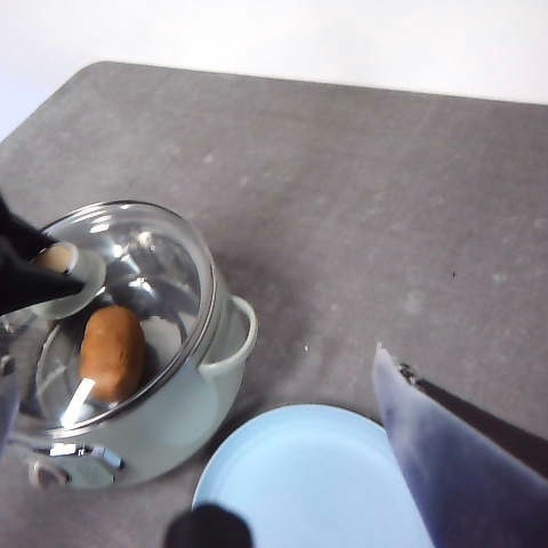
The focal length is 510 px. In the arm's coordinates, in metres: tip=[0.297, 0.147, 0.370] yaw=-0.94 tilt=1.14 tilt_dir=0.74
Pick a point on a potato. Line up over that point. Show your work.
Potato: pixel (110, 351)
Where the gripper would land: below the image
Error right in the image ≈ -0.139 m
Error up in the image ≈ 0.192 m
Image right, in the arm's axes = (cos(yaw), sin(yaw)) = (cos(-0.94), sin(-0.94)) = (0.590, -0.808)
Image up, in the arm's axes = (-sin(yaw), cos(yaw)) = (0.808, 0.590)
Move = error right × image right + error up × image up = -0.139 × (0.590, -0.808) + 0.192 × (0.808, 0.590) = (0.073, 0.226) m
New position = tip + move = (0.297, 0.147) + (0.073, 0.226) = (0.370, 0.373) m
Distance to move = √(0.073² + 0.226²) = 0.237 m
Already lined up (within 0.02 m)? 0.237 ≥ 0.02, so no
